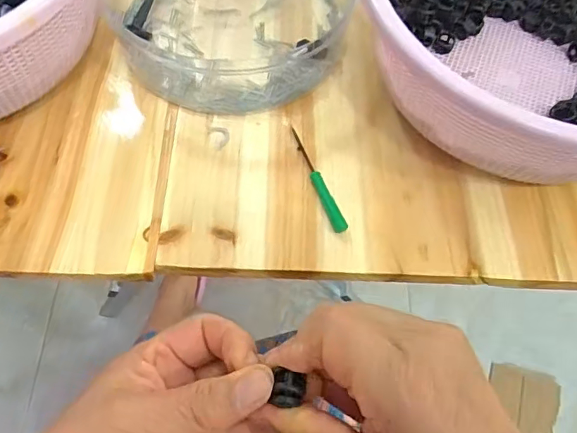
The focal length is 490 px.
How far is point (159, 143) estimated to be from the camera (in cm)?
36.9

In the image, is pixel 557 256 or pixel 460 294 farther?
pixel 460 294

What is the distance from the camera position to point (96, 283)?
3.665 ft

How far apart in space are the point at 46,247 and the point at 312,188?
18.6cm

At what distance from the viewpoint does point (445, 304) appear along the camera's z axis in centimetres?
116.0

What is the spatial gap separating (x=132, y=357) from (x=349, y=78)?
0.284 metres

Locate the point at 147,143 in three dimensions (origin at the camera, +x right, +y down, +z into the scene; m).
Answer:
(-0.107, -0.055, 0.369)

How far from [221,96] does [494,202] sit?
223mm

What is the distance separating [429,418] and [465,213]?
0.658 ft

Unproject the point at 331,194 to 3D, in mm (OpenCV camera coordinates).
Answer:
(31, -16, 350)

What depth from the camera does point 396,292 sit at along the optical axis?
3.731ft

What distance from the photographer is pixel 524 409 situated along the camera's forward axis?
107.0 cm

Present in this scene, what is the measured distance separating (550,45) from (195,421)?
42.1cm

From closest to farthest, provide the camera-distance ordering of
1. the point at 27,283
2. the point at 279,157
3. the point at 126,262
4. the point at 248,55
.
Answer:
the point at 126,262
the point at 279,157
the point at 248,55
the point at 27,283

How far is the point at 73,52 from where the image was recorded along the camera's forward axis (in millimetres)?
373

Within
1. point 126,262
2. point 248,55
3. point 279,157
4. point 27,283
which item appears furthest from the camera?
point 27,283

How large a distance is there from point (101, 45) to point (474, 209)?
0.327 m

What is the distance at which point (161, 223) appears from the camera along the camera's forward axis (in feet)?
1.107

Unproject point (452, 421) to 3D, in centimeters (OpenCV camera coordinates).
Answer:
(6.0, 7.5, 17.9)

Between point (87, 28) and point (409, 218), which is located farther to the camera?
point (87, 28)

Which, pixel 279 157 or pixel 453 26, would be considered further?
pixel 453 26

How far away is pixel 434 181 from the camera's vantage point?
1.172 ft

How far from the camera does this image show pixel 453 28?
41.5 cm
